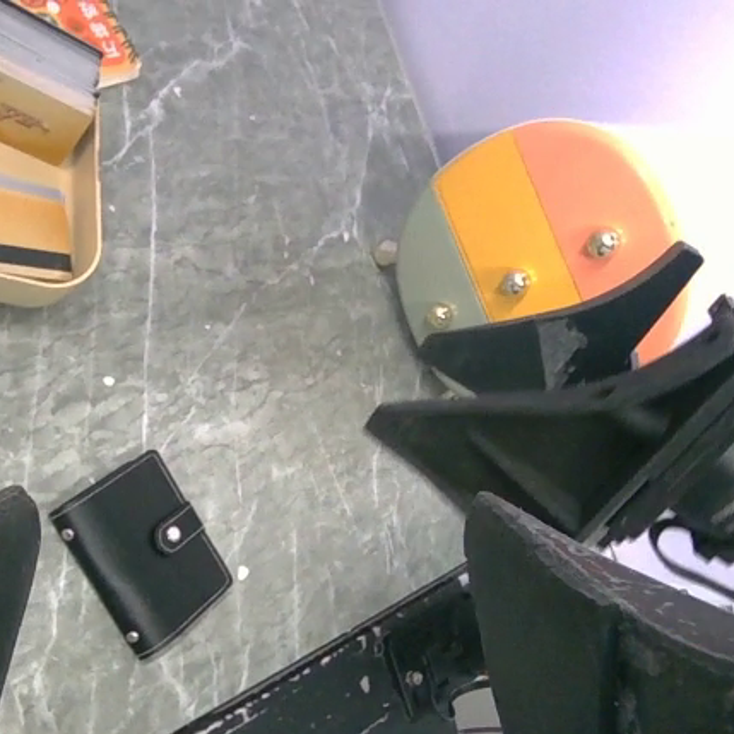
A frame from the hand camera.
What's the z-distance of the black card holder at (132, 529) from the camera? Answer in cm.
Approximately 45.2 cm.
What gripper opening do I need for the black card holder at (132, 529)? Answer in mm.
Approximately 78 mm.
